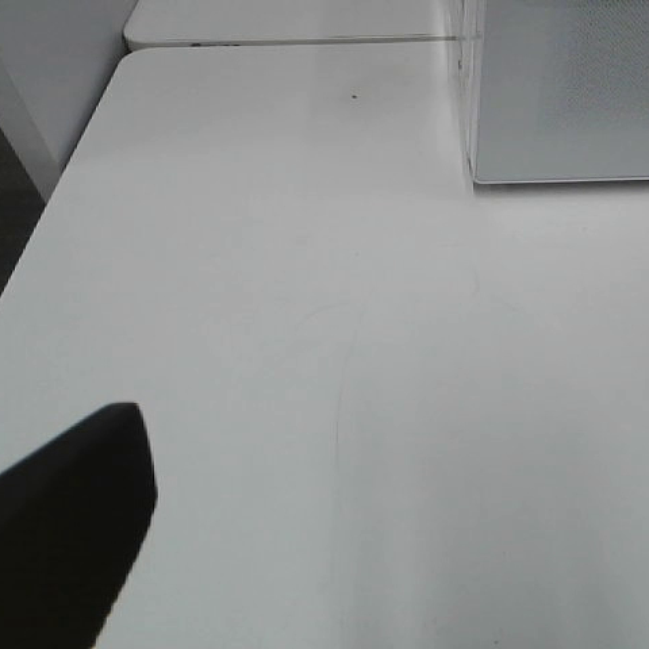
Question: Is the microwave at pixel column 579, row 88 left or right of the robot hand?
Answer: Right for the microwave at pixel column 579, row 88.

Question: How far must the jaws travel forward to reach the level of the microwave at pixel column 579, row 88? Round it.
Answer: Close to 38 centimeters.

